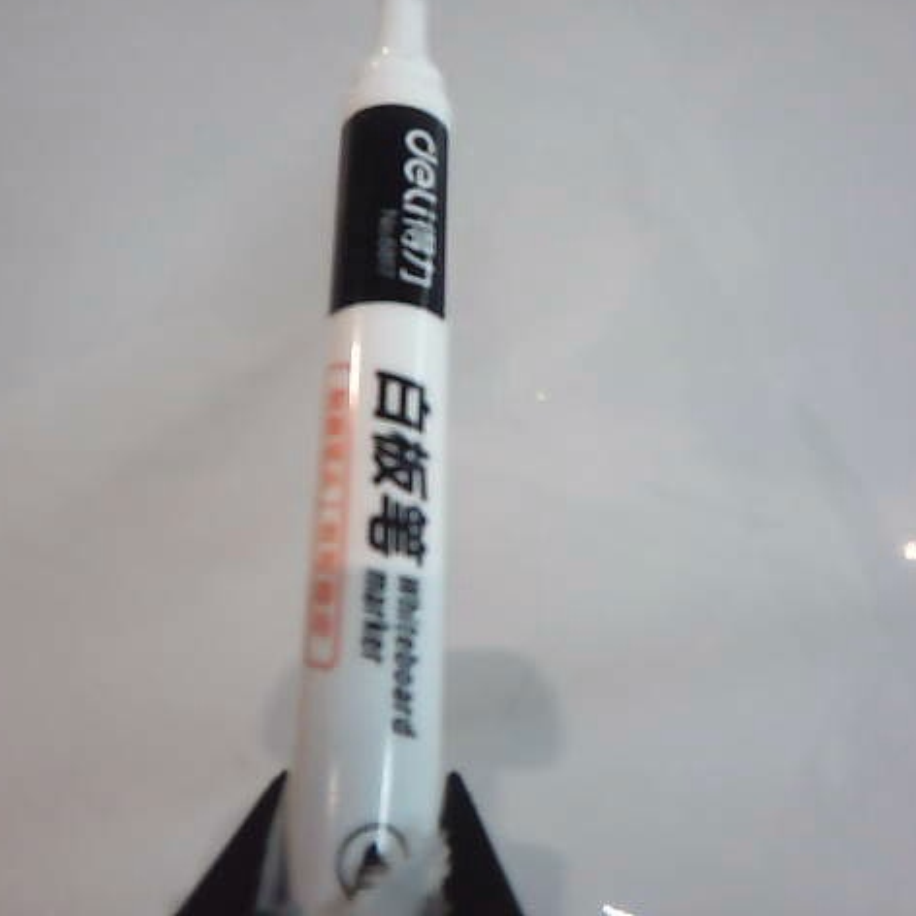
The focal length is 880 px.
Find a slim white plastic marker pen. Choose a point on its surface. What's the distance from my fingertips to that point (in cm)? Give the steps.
Where the fingertips would meet: at (371, 791), depth ≈ 9.6 cm
Slim white plastic marker pen: at (367, 769), depth ≈ 8.6 cm
Forward = object depth - fingertip depth = 8.6 - 9.6 = -1.0 cm
Right of the fingertips ≈ 0.1 cm
Down from the fingertips ≈ -0.6 cm
Total distance = sqrt(forward^2 + right^2 + down^2) = sqrt((-1.0)^2 + 0.1^2 + (-0.6)^2) = 1.2 cm
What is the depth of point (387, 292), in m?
0.104
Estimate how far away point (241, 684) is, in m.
0.304
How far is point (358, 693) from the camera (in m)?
0.089
